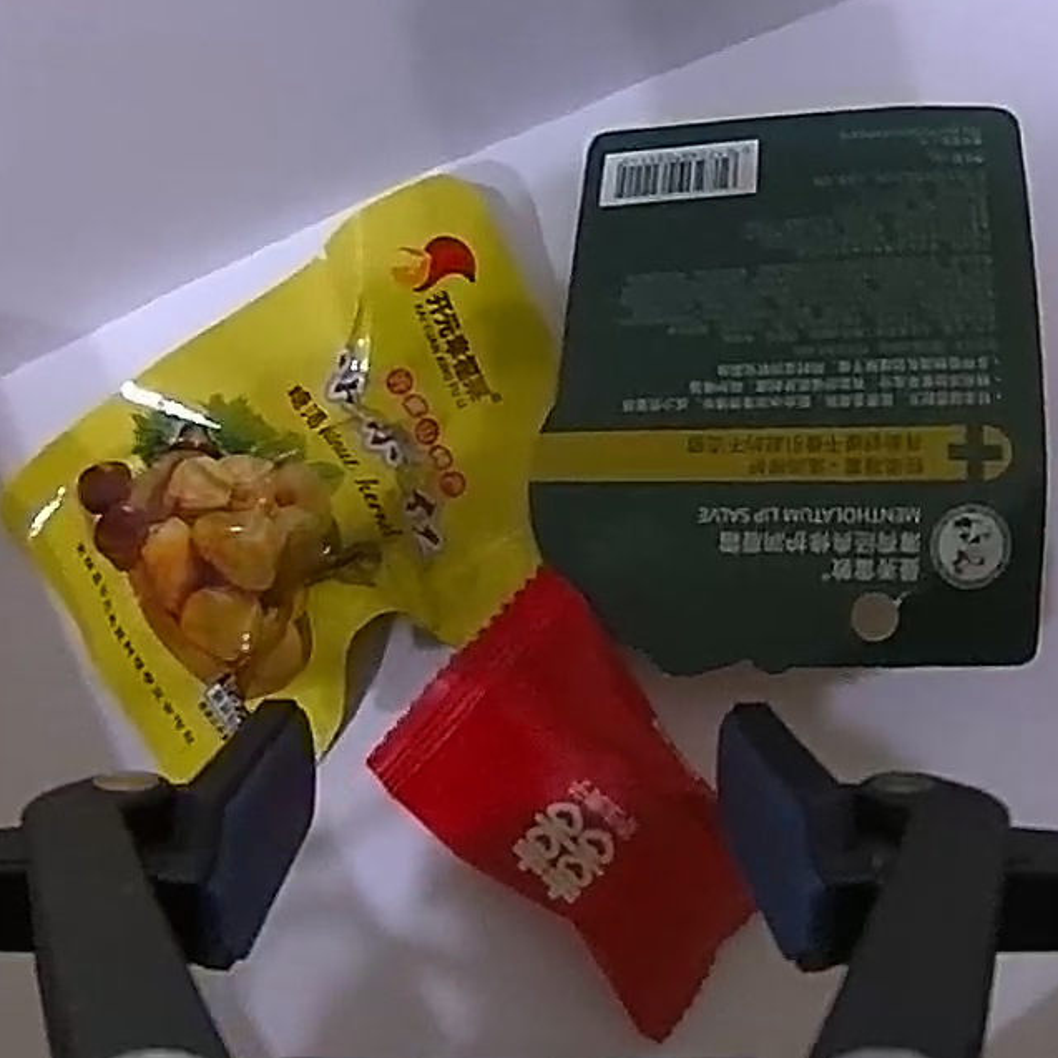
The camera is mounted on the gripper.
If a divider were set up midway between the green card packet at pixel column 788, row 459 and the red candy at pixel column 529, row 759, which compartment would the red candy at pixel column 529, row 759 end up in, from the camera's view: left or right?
left

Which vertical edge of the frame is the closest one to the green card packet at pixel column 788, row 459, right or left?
right

